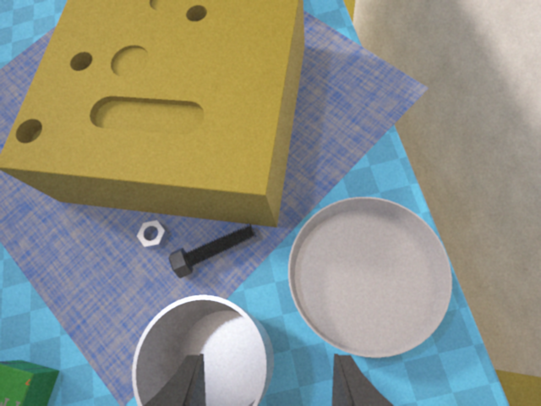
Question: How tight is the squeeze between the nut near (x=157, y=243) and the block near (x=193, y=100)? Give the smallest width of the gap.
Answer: 8 mm.

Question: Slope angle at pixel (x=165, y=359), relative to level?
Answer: 87°.

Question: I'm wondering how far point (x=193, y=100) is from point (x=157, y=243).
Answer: 110 mm.

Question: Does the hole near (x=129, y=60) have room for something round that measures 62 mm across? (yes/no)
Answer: No.

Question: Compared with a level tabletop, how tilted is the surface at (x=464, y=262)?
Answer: 90°.

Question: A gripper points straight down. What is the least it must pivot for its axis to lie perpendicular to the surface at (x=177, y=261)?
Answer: 1°.

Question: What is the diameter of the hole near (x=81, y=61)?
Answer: 18 mm.

